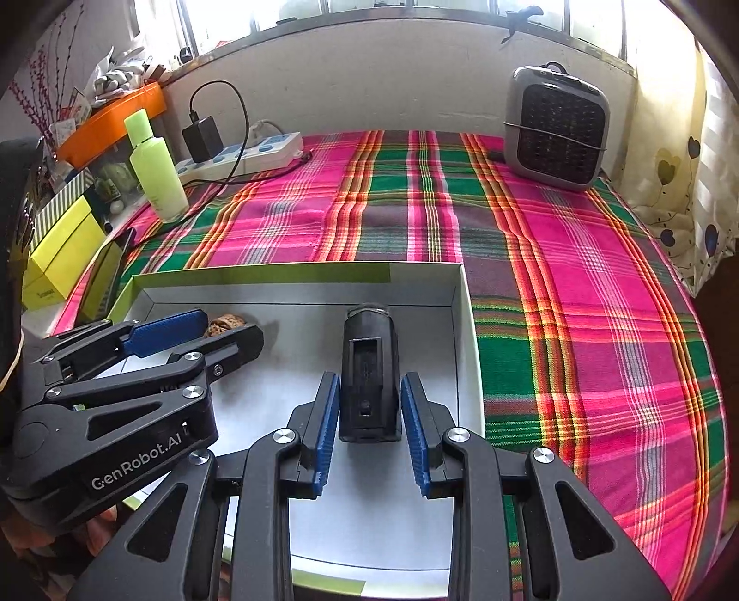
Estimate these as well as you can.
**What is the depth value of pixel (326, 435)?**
8.2 centimeters

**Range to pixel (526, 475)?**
6.1 centimeters

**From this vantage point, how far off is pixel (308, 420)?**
8.6 centimeters

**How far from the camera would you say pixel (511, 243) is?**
19.0 centimeters

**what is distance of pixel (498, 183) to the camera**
24.9 centimeters

